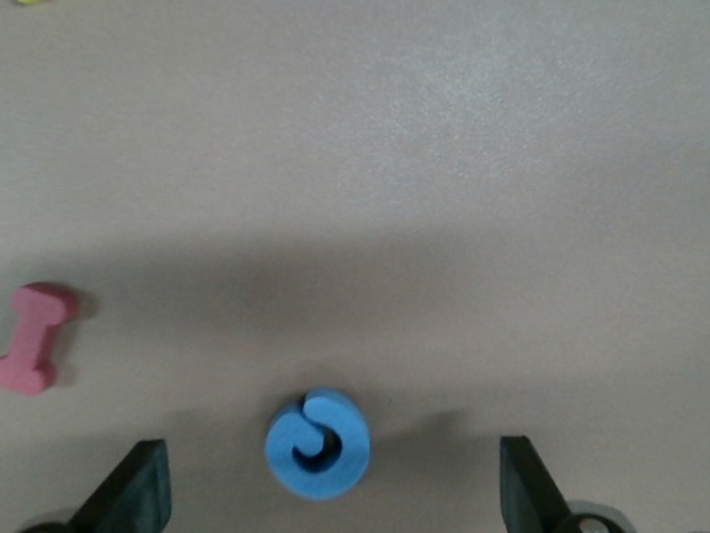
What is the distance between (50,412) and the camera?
0.622ft

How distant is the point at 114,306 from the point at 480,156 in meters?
0.127

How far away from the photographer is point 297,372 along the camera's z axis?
0.612ft

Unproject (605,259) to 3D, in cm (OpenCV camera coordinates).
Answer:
(8.2, -0.2, 18.0)

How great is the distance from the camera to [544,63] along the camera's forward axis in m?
0.171

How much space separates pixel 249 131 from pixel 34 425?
0.395ft

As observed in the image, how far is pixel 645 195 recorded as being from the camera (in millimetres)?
177

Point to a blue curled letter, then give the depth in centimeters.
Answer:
[317, 443], 17.6 centimeters

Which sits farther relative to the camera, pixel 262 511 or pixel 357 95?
pixel 262 511

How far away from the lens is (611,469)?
0.625 ft

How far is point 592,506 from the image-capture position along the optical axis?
0.191 metres

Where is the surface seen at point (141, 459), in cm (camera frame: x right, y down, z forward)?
(-5.1, 4.6, 13.9)

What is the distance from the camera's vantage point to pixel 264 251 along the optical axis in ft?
0.594

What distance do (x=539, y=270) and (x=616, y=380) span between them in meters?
0.046

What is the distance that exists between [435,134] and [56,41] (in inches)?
4.75

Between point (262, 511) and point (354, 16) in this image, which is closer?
point (354, 16)

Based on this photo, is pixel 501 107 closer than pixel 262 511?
Yes

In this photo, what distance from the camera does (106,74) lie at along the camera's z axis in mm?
174
